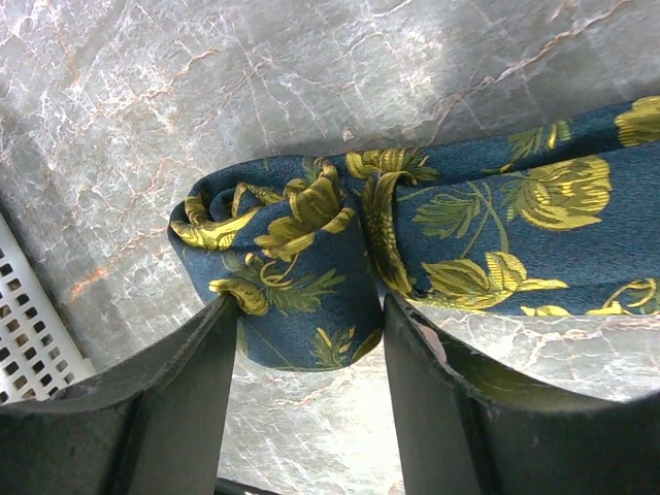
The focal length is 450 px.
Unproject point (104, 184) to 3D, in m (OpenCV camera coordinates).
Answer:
(-0.113, -0.032, 0.219)

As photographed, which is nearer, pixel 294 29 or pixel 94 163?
pixel 294 29

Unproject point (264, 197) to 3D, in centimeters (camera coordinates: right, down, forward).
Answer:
(-2.1, -1.6, 13.8)

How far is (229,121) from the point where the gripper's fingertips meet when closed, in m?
0.078

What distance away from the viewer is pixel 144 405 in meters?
0.067

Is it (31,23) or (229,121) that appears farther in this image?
(31,23)

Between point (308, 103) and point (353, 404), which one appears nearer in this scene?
point (308, 103)

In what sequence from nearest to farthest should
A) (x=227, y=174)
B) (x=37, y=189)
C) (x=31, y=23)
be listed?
1. (x=227, y=174)
2. (x=31, y=23)
3. (x=37, y=189)

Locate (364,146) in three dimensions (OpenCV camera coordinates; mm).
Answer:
(11, -34, 152)

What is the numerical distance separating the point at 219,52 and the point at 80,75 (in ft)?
0.259

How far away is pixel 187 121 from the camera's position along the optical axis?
179 mm

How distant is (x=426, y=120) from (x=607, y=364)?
0.100 meters

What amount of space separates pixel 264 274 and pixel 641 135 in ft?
0.336

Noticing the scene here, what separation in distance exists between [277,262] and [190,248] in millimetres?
30

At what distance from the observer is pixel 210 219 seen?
140 mm

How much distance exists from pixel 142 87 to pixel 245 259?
0.105 meters

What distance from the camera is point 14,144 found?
0.237 meters

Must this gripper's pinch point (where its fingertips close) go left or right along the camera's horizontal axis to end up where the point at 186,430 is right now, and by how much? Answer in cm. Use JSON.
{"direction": "left", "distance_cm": 2.1}

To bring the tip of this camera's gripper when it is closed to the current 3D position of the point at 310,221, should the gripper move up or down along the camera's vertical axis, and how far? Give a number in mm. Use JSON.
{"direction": "up", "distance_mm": 26}

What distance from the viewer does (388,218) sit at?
0.445ft

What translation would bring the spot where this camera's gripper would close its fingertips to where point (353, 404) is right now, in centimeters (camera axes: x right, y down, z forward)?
(1.8, 5.6, 6.4)

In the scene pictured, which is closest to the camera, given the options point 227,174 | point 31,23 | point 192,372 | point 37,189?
point 192,372

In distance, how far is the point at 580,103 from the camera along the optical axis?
12.0 cm

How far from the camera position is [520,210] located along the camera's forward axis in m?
0.122

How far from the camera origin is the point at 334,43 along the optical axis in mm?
140

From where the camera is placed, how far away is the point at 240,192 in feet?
0.459

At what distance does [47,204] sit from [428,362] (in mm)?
247
